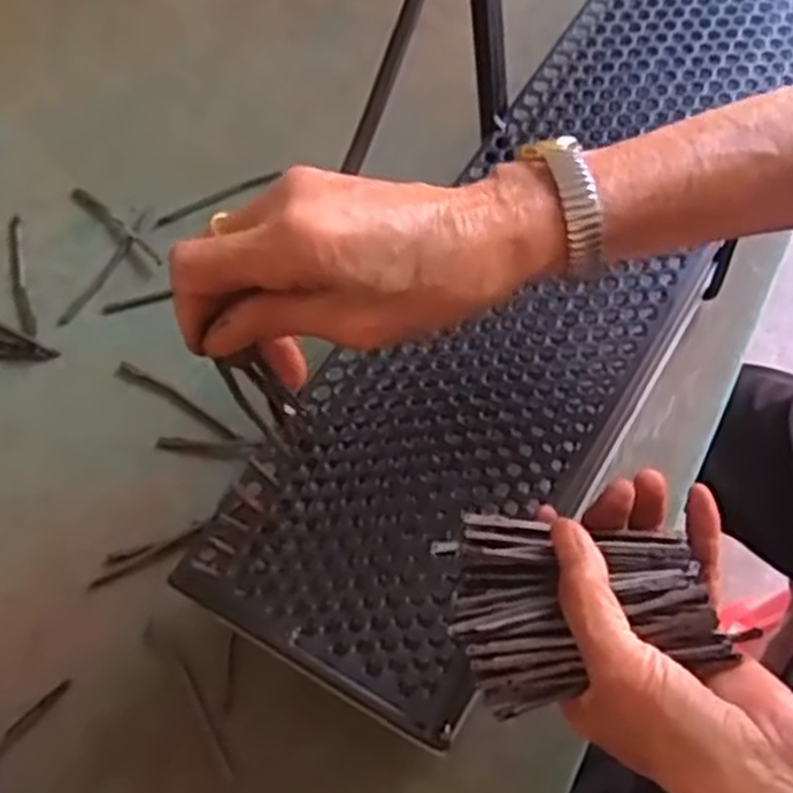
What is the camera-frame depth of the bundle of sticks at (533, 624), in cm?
35.9
